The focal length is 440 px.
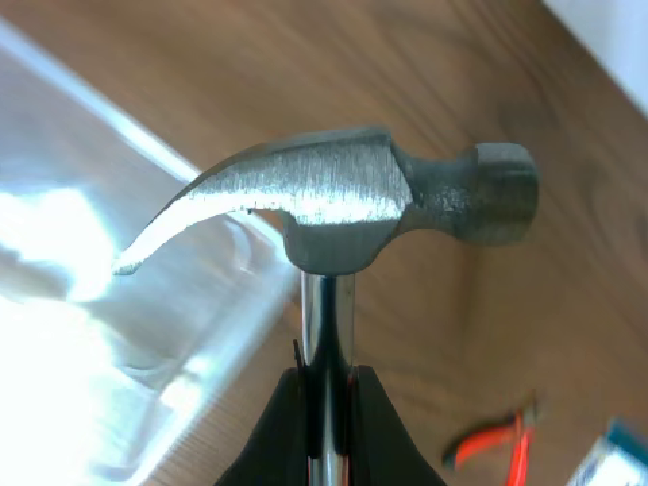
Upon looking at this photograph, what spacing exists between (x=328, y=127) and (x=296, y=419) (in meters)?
0.306

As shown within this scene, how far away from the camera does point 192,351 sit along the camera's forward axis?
0.356 m

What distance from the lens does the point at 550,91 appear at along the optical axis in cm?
38.0

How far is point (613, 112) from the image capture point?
39.2 centimetres

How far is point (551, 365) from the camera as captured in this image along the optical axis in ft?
1.353

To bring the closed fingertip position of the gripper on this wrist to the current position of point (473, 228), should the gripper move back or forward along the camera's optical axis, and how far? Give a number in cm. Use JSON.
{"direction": "back", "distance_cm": 2.3}

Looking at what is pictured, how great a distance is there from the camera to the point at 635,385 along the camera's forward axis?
1.414ft

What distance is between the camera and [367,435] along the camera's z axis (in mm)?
67

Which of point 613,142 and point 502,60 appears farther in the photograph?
point 613,142

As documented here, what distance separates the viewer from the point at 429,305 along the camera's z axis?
38.5 cm

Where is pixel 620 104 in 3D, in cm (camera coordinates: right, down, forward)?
(26.7, -12.5, 39.2)

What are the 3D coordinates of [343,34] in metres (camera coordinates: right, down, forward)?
(0.016, -0.166, 0.346)

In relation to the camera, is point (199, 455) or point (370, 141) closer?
point (370, 141)

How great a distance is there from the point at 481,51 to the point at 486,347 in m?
0.258

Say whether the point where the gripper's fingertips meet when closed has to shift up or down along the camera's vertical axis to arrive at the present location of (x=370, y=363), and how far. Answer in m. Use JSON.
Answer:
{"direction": "down", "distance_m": 0.071}

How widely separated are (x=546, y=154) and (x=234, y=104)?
0.272 metres

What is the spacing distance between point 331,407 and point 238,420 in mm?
318

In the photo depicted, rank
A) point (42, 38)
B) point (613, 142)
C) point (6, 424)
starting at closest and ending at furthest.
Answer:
point (42, 38)
point (6, 424)
point (613, 142)

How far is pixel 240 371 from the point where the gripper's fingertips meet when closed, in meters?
0.287

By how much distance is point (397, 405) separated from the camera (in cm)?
39.1

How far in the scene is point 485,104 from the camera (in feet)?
1.220

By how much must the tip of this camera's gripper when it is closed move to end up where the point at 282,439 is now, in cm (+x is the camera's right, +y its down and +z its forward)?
(-0.6, -0.5, -3.0)

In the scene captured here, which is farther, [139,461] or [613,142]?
[613,142]

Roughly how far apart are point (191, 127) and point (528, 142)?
285 mm

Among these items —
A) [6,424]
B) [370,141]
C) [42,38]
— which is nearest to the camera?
[370,141]

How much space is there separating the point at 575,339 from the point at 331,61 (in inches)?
13.31

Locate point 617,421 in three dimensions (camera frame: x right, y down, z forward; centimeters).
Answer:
(29.2, 17.8, 43.3)
